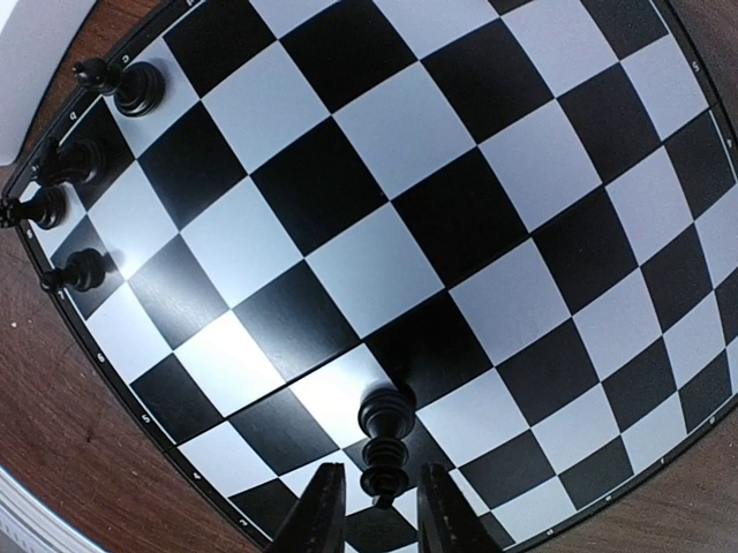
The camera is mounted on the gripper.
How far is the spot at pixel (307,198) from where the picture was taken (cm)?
11.6 cm

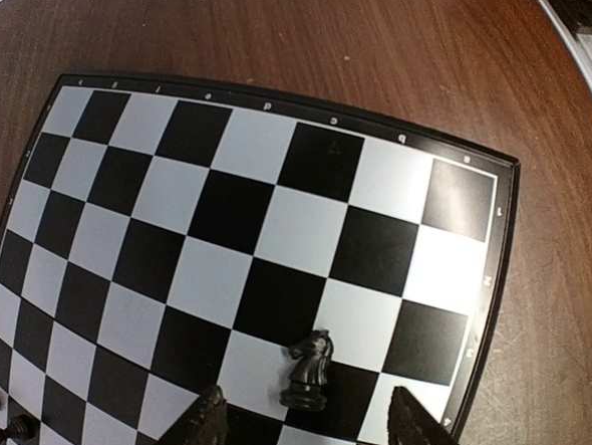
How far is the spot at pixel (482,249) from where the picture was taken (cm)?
13.0 cm

